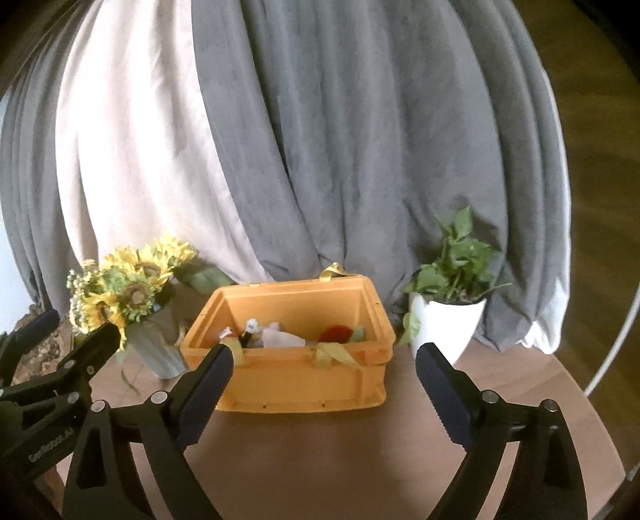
(1) Work out how far the green plant located at (451,304) is from the camera's viewpoint.
Solution: Depth: 0.327 m.
(2) Compare point (199,198) with point (351,455): which one is closer to the camera?
Solution: Should be point (351,455).
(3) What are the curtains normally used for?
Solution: They're normally used to block light and give privacy at a window.
(4) distance from camera to the orange plastic crate located at (295,385)?
Solution: 0.326 m, roughly.
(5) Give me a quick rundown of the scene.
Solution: An orange plastic crate with a few small items inside sits on a light brown table, between a bunch of yellow flowers on the left and a leafy plant in a white pot on the right. Grey and off-white curtains hang behind them. Black gripper fingers reach in from the bottom of the view.
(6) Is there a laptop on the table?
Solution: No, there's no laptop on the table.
